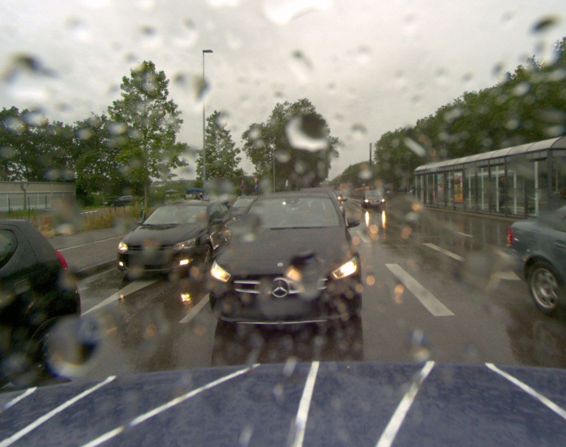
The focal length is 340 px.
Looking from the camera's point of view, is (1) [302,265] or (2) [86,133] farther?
(2) [86,133]

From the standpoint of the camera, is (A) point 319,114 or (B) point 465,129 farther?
(A) point 319,114

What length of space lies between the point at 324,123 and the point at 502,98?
3097 centimetres

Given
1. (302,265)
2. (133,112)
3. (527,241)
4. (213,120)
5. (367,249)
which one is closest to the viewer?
(302,265)

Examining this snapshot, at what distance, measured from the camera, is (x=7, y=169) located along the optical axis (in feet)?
206

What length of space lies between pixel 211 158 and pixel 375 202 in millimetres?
15136

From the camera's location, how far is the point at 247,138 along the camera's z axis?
6390 centimetres

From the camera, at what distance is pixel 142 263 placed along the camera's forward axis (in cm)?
631

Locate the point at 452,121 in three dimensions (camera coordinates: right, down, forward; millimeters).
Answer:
(29388, -17435, 54441)

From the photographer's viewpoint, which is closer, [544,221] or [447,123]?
[544,221]

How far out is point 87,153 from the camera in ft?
185

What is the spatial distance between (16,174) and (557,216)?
8826cm

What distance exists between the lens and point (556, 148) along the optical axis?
1089 cm

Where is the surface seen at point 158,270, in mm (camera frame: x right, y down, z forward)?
(-2133, 790, 6312)

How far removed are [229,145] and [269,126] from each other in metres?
34.1

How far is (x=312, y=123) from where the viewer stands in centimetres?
6442

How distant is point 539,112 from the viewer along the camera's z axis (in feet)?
104

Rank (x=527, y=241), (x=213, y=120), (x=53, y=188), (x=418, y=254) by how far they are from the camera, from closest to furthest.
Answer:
(x=527, y=241) < (x=418, y=254) < (x=213, y=120) < (x=53, y=188)

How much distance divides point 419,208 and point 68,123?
2400 inches

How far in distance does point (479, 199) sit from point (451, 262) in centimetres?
1173

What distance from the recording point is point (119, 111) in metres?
18.7

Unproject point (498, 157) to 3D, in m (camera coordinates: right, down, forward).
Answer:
(9.99, -3.00, 14.53)

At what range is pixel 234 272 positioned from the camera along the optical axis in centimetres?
374
